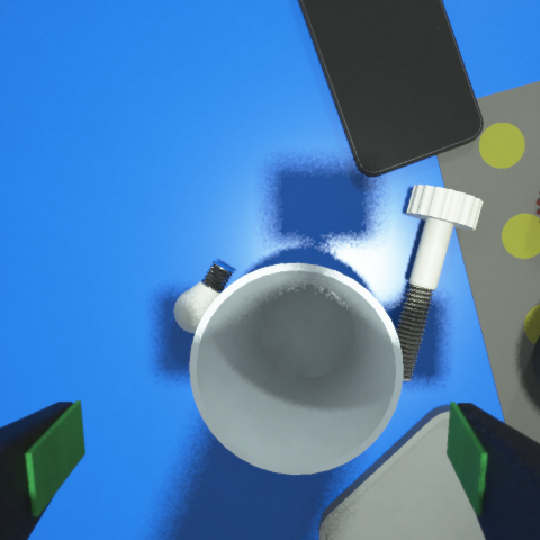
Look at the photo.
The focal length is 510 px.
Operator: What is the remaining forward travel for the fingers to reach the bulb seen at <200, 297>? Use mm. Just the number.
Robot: 151
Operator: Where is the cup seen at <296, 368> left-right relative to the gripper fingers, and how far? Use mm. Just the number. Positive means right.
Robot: +4
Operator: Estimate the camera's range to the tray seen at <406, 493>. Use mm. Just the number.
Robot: 307
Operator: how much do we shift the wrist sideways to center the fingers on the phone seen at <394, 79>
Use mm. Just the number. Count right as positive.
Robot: +61
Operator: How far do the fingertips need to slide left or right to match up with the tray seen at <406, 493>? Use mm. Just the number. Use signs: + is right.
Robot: +70
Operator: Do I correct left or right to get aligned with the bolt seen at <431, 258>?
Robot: right
